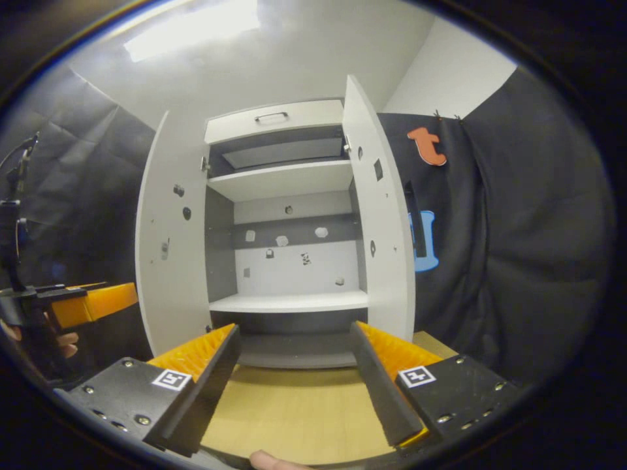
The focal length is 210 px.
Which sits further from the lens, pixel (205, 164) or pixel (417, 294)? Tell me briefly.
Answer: The farther one is pixel (417, 294).
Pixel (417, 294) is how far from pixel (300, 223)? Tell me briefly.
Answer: Around 26.2 inches, point to point.
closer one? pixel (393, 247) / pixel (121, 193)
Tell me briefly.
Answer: Closer: pixel (393, 247)
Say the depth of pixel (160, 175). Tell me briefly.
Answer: Somewhere near 13.7 inches.
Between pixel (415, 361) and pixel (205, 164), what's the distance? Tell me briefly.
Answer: That's roughly 27.1 inches.
